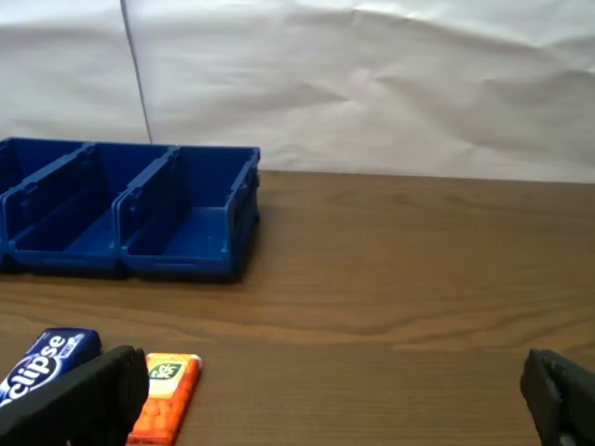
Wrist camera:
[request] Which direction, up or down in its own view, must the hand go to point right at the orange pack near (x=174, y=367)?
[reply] Down.
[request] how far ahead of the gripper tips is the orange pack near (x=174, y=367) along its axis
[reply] 122 mm.
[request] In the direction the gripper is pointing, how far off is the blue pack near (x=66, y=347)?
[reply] 127 mm.
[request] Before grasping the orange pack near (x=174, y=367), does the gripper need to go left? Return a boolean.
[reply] True
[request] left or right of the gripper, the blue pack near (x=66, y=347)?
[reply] Left.
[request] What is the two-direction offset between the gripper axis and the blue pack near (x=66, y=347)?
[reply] 189 mm left, then 129 mm down.
